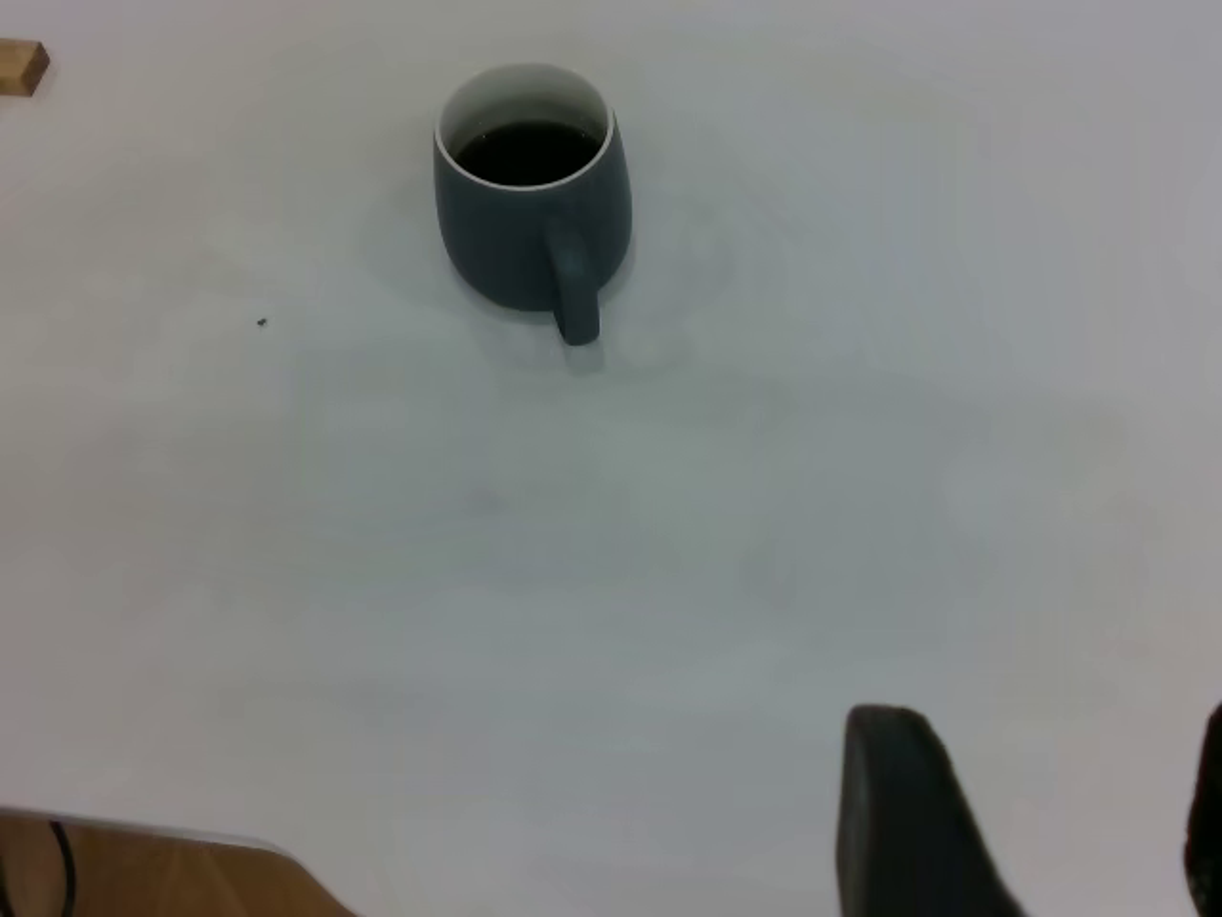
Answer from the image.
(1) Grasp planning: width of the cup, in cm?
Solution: 9.1
